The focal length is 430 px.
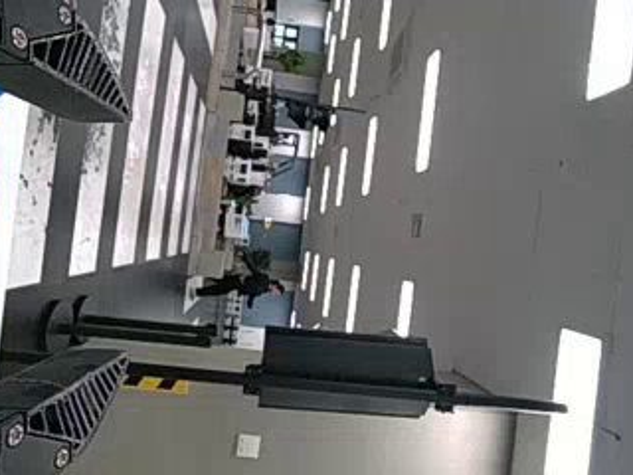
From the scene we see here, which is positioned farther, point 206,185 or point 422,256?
point 206,185

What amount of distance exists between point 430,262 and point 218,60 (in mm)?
4434

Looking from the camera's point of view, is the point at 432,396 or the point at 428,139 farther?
the point at 428,139

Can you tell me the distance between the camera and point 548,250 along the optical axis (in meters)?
2.442

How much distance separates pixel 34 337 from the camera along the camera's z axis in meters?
2.052

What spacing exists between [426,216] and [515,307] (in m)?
1.655

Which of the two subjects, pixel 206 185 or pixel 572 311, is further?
pixel 206 185

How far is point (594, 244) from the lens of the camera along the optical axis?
212.7 cm

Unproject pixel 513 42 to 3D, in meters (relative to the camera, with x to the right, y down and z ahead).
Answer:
(1.347, -1.345, 3.028)

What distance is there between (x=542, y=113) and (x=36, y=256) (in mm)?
2890

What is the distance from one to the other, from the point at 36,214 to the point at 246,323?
986.0 cm

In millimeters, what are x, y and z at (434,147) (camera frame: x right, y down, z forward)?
(1124, -871, 4215)

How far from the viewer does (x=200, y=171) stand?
6.180 metres

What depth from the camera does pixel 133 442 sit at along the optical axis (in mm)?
2209

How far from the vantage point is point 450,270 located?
11.719 ft

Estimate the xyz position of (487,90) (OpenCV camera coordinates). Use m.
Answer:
(1.283, -1.115, 3.316)

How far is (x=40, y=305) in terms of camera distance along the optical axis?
2068mm

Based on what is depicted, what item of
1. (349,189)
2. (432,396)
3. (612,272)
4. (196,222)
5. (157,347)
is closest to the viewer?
(432,396)

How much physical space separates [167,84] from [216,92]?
255.3cm

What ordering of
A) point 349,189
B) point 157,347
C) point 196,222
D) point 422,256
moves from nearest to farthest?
point 157,347 < point 422,256 < point 196,222 < point 349,189

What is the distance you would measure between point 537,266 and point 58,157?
2662 millimetres

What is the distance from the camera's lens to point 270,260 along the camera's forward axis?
11071 mm

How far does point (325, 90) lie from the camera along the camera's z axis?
10990mm
